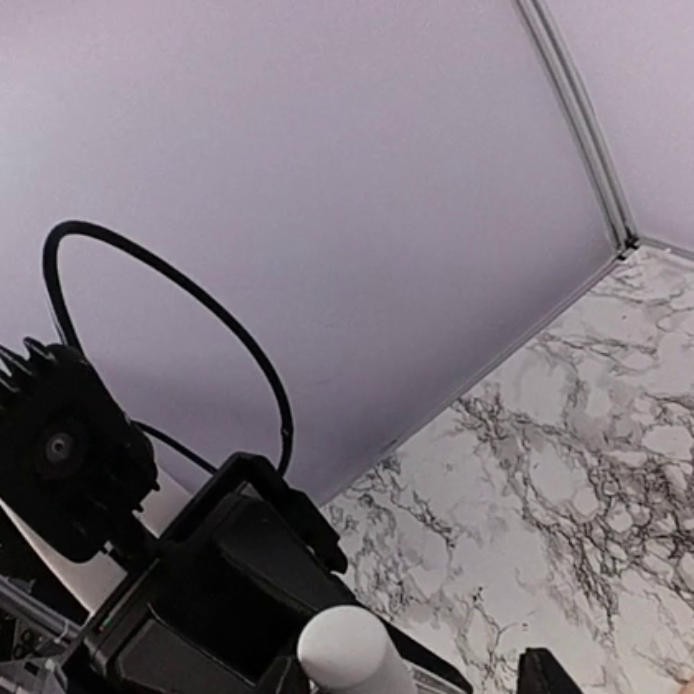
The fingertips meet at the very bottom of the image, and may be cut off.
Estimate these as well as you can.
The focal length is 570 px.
Under 3.2 cm from my fingertips to the smooth white cylindrical cap? Write 1 for yes and 0 for no.
1
